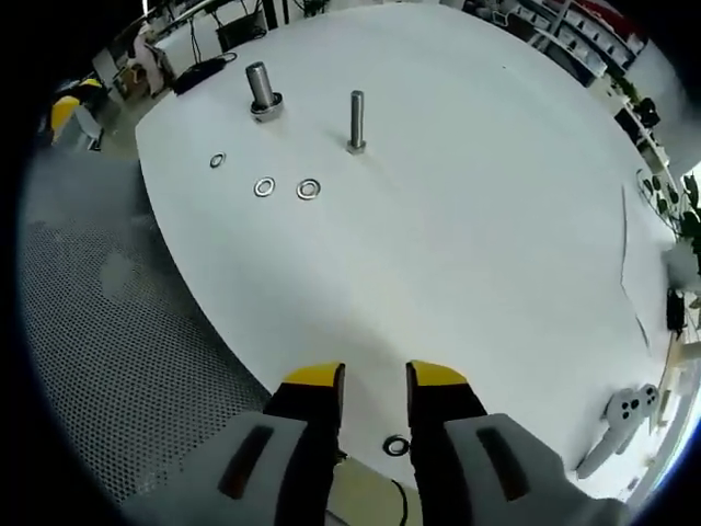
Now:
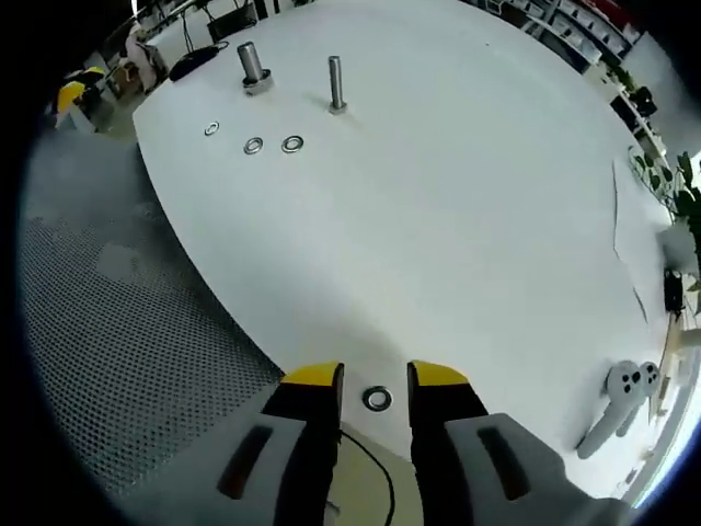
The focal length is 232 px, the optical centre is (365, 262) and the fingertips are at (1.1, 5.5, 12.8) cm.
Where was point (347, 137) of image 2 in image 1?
[368, 183]
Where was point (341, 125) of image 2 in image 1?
[360, 167]
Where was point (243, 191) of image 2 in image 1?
[255, 240]
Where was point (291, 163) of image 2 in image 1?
[307, 212]
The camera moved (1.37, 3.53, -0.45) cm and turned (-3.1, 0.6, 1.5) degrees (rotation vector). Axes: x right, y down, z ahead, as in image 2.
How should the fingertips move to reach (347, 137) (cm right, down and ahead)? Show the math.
In image 1: (368, 183)
Lens distortion: too large to triangulate
Estimated depth ≈ 17.8 cm
Right of the camera ≈ -1.5 cm
Down from the camera ≈ -10.7 cm
From the fingertips = (right, down, depth) - fingertips = (-1.5, -10.7, 17.8) - (1.1, 5.5, 12.8) = (-2.6, -16.2, 5.0) cm
If I closed now, would that point be between the fingertips? no
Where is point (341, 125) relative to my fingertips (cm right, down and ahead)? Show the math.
In image 1: (360, 167)
Lens distortion: too large to triangulate
Estimated depth ≈ 18.2 cm
Right of the camera ≈ -2.1 cm
Down from the camera ≈ -12.3 cm
From the fingertips = (right, down, depth) - fingertips = (-2.1, -12.3, 18.2) - (1.1, 5.5, 12.8) = (-3.2, -17.8, 5.4) cm
If I closed now, would that point be between the fingertips? no
